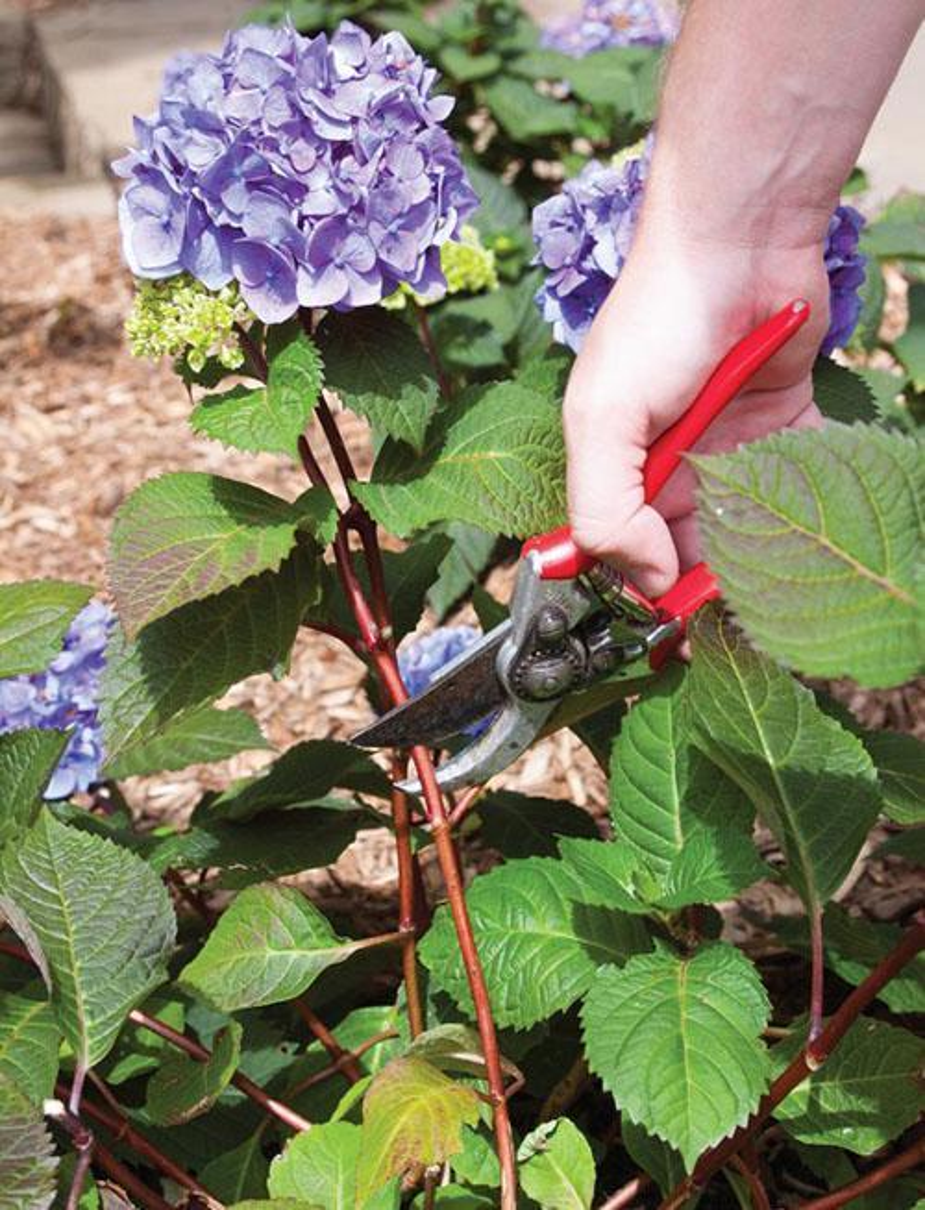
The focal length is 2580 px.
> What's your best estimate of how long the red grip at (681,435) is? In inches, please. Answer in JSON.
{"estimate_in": 5.0}
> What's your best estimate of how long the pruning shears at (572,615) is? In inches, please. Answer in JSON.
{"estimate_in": 8.3}
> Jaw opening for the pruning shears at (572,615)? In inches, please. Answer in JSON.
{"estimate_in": 2.2}
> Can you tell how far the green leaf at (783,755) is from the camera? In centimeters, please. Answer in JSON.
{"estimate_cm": 81.7}
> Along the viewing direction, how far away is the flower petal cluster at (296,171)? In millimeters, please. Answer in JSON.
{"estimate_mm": 869}
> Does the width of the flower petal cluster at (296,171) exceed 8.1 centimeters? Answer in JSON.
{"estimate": true}
